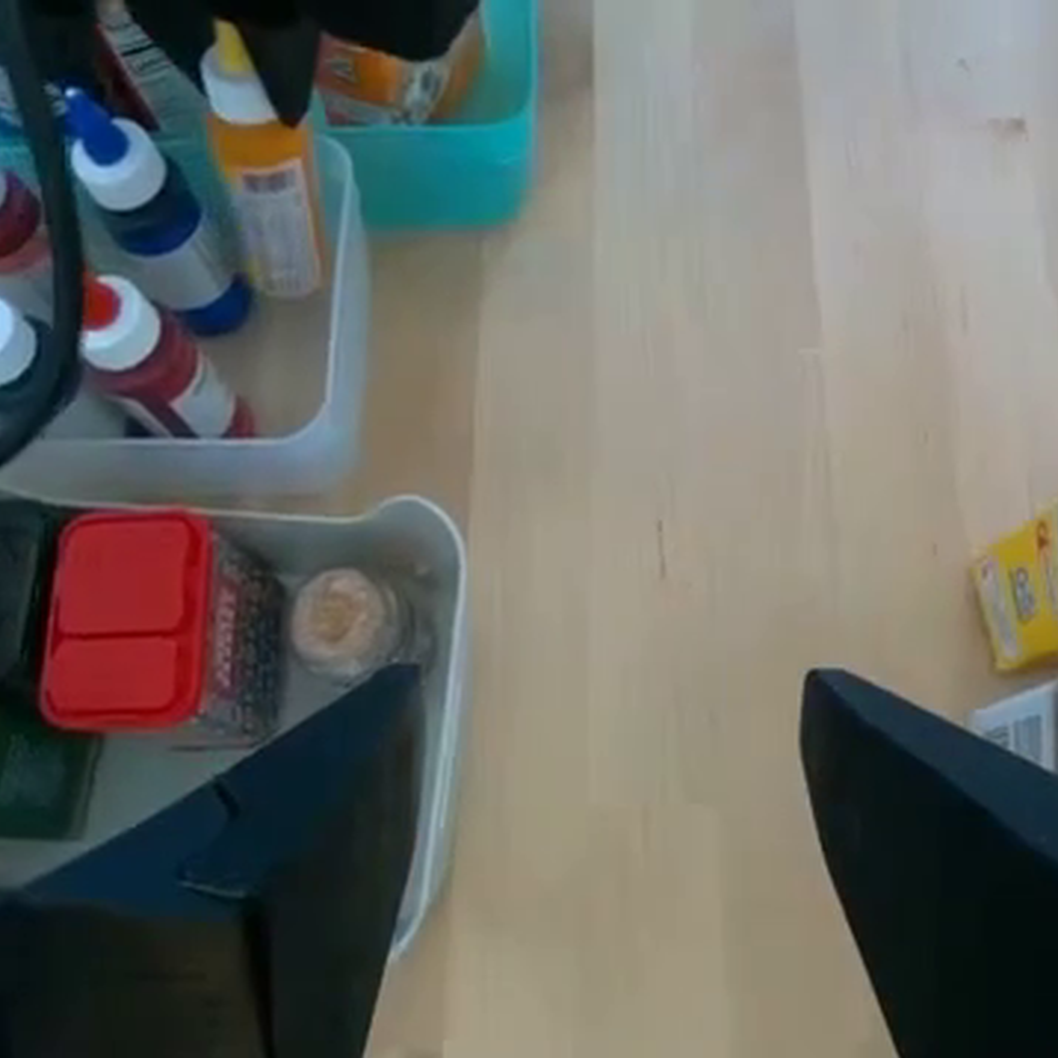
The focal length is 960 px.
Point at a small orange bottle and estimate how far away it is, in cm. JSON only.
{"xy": [261, 149], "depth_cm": 31.3}
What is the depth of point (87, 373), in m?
0.316
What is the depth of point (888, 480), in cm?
36.8
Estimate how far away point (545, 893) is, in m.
0.329
